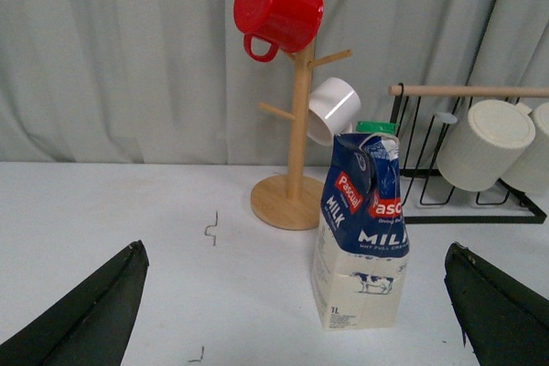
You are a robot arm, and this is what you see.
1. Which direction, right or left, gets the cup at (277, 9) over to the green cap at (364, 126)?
right
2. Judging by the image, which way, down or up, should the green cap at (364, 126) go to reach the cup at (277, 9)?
up
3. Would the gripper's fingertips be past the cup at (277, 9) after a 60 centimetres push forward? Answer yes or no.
yes
